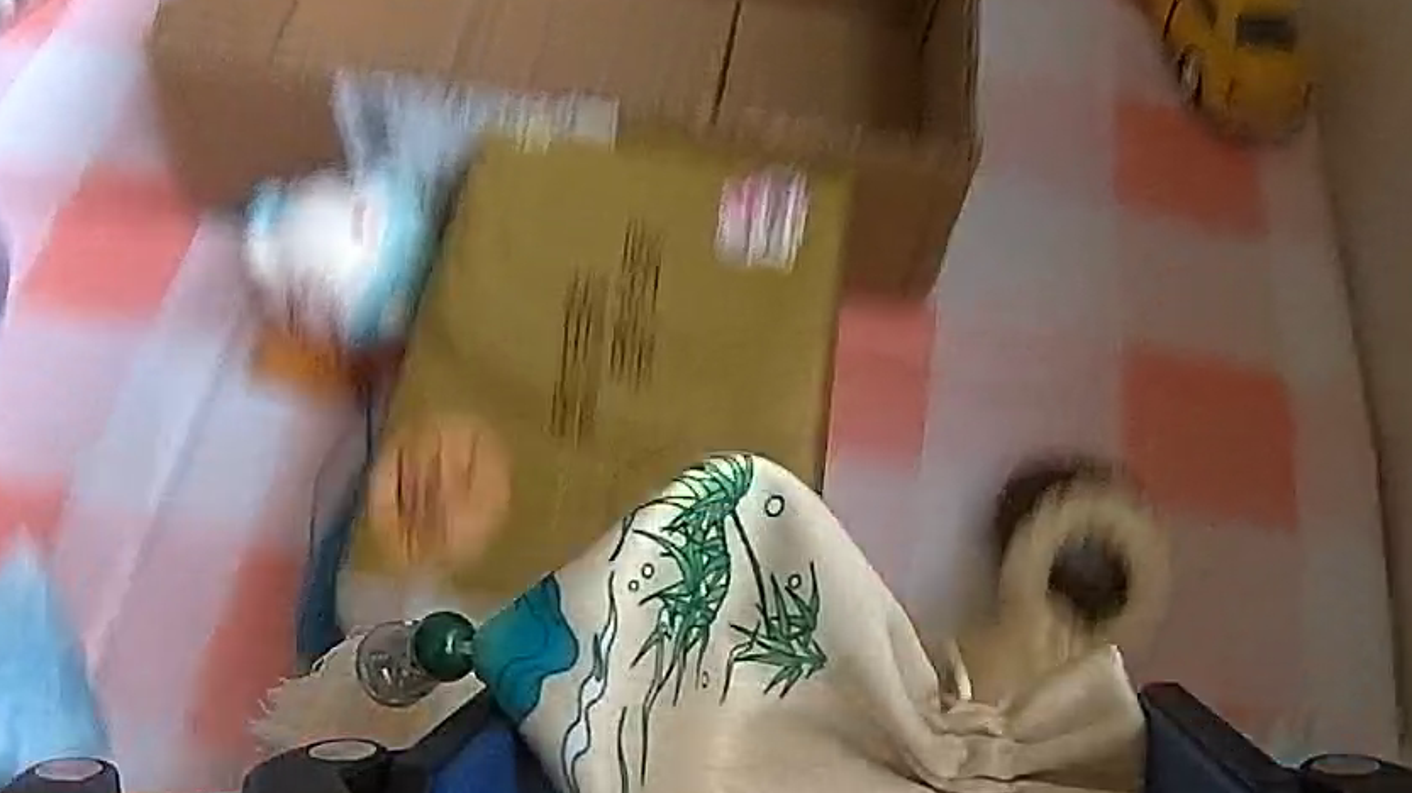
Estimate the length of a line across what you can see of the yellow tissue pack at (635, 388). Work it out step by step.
Real span ≈ 9.7 cm
Opposite edges: (405, 336), (828, 432)
Span in the image = sqrt((828 - 405)^2 + (432 - 336)^2) = 434 px
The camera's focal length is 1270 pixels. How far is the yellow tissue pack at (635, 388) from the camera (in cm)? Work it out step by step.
Depth = focal length * real span / span in the image = 1270 * 9.7 / 434 = 28.4 cm
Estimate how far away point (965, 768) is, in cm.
12.4
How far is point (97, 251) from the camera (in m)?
0.34
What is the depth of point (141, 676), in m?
0.27
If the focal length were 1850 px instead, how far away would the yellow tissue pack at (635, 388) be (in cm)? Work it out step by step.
Depth = focal length * real span / span in the image = 1850 * 9.7 / 434 = 41.3 cm
